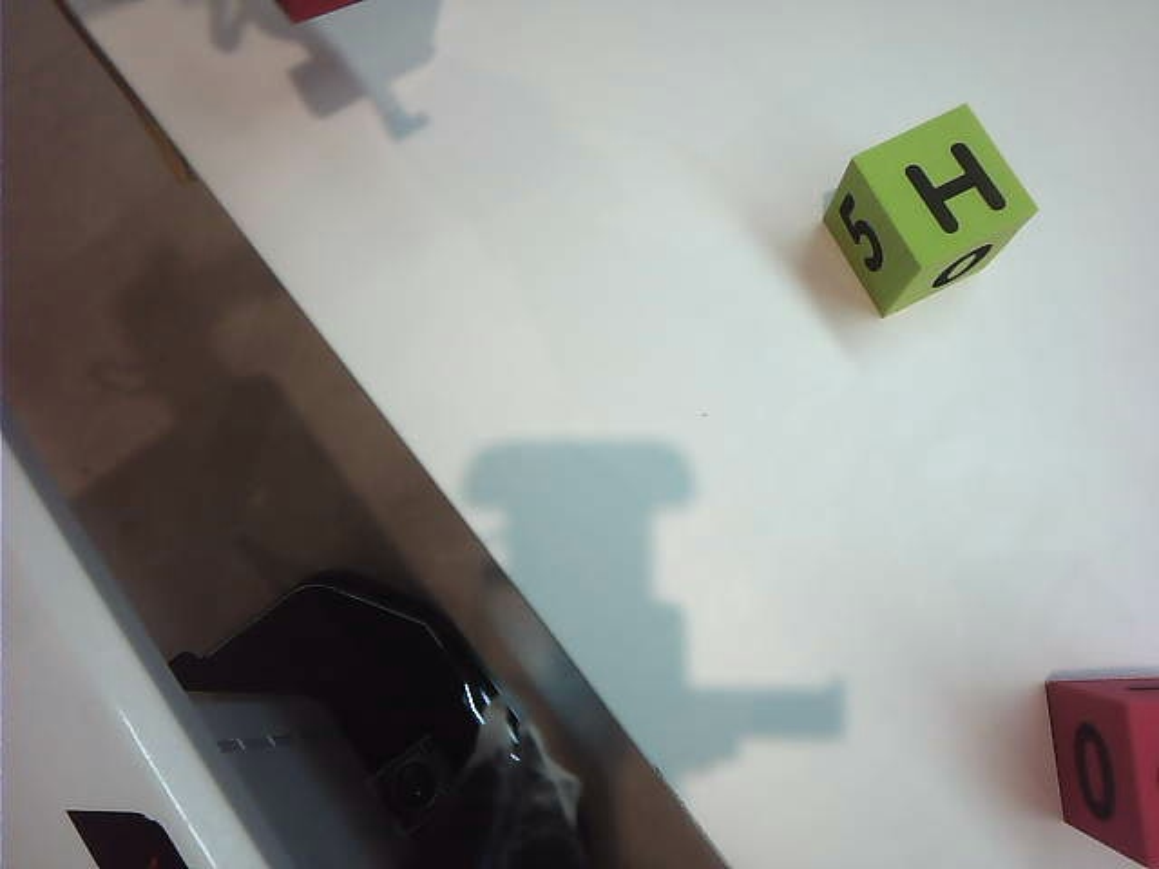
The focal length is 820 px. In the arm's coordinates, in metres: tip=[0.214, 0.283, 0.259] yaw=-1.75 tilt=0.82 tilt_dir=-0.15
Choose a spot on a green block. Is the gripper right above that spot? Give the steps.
Green block: pixel (928, 203)
Where the gripper would land: (590, 686)
Gap right in the picture ≈ 0.125 m
Gap up in the picture ≈ 0.176 m
Picture right, in the arm's axes = (cos(yaw), sin(yaw)) = (cos(-1.75), sin(-1.75)) = (-0.178, -0.984)
Picture up, in the arm's axes = (-sin(yaw), cos(yaw)) = (0.984, -0.178)
Move = gap right × picture right + gap up × picture up = 0.125 × (-0.178, -0.984) + 0.176 × (0.984, -0.178) = (0.151, -0.154) m
Target = tip + move = (0.214, 0.283) + (0.151, -0.154) = (0.365, 0.129) m
Length of the move = √(0.151² + (-0.154)²) = 0.216 m
Lined up (within 0.02 m)? 0.216 ≥ 0.02, so no
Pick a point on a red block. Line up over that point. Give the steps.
Red block: pixel (1105, 719)
Where the gripper would land: (590, 686)
Gap right in the picture ≈ 0.173 m
Gap up in the picture ≈ -0.005 m
Picture right, in the arm's axes = (cos(yaw), sin(yaw)) = (cos(-1.75), sin(-1.75)) = (-0.178, -0.984)
Picture up, in the arm's axes = (-sin(yaw), cos(yaw)) = (0.984, -0.178)
Move = gap right × picture right + gap up × picture up = 0.173 × (-0.178, -0.984) + (-0.005) × (0.984, -0.178) = (-0.036, -0.169) m
Target = tip + move = (0.214, 0.283) + (-0.036, -0.169) = (0.178, 0.114) m
Length of the move = √((-0.036)² + (-0.169)²) = 0.173 m
Lined up already (within 0.02 m)? 0.173 ≥ 0.02, so no
